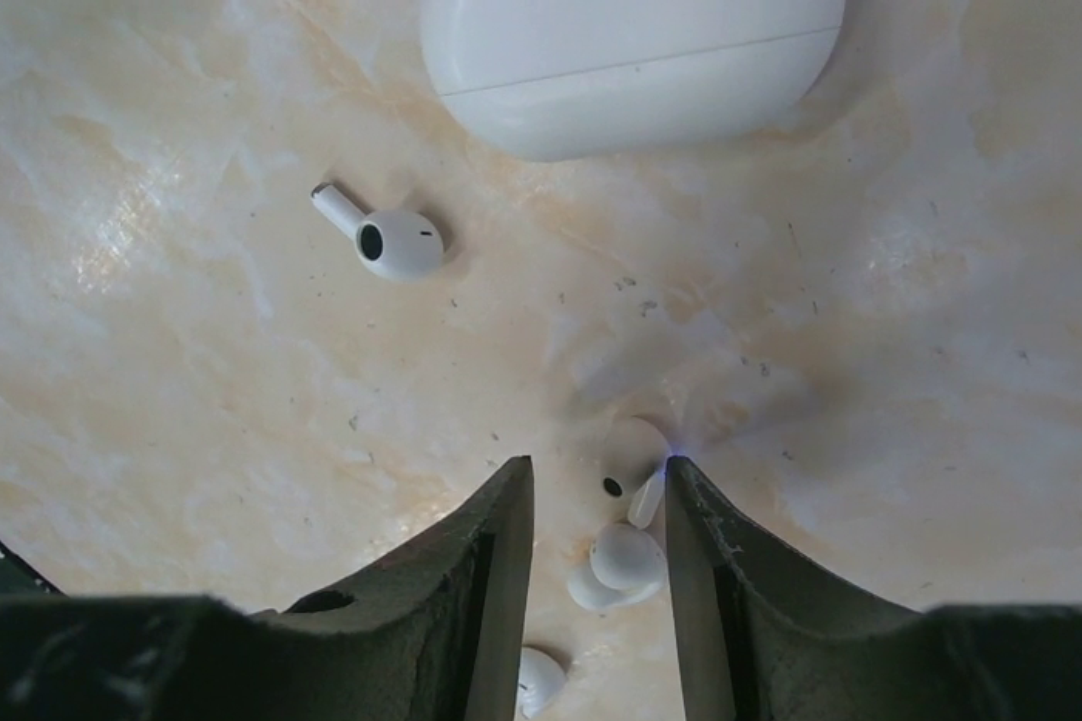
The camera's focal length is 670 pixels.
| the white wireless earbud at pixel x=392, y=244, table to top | 0.7 in |
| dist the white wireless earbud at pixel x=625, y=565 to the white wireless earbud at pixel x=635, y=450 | 1.1 in |
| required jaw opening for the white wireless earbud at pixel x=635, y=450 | 0.5 in |
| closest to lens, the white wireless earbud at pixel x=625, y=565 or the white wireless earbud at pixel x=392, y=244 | the white wireless earbud at pixel x=392, y=244 |
